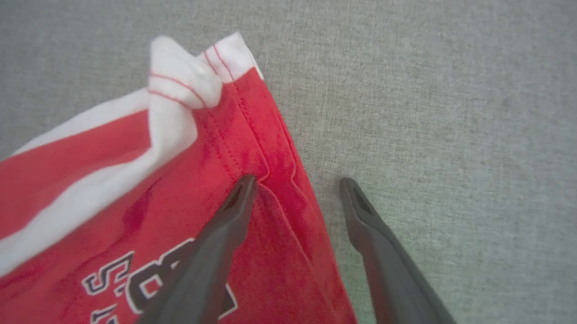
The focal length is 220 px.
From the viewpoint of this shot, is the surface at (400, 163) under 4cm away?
No
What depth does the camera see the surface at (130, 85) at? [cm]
About 10.3cm
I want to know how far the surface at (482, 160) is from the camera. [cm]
About 9.4cm
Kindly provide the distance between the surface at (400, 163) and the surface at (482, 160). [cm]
About 3.5cm
